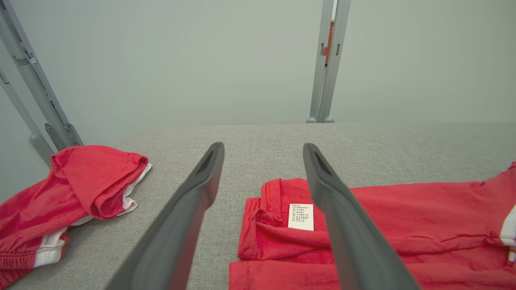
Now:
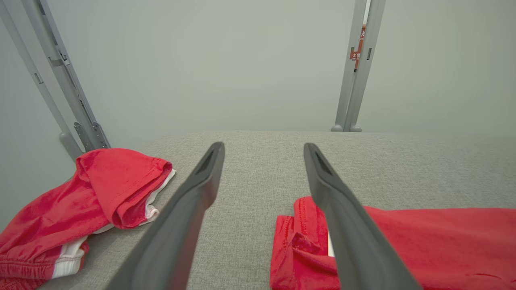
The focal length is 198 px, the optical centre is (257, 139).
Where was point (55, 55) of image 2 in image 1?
[20, 53]
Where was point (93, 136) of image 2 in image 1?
[66, 137]
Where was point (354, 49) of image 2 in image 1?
[323, 45]
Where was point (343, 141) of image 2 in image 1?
[311, 131]
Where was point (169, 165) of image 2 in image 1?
[145, 159]
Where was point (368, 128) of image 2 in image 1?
[339, 118]
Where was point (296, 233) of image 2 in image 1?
[260, 209]
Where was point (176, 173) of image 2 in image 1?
[152, 167]
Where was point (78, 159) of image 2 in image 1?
[53, 157]
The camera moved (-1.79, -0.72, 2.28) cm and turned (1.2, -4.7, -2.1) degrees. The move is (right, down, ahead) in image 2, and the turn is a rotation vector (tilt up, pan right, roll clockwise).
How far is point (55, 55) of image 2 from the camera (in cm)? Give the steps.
Same point in image 1: (20, 53)
Lens distortion: too large to triangulate
Depth by eye ~ 65.9 cm
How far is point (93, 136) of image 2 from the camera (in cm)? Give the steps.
Same point in image 1: (66, 137)
Lens distortion: too large to triangulate
Depth by eye ~ 84.0 cm
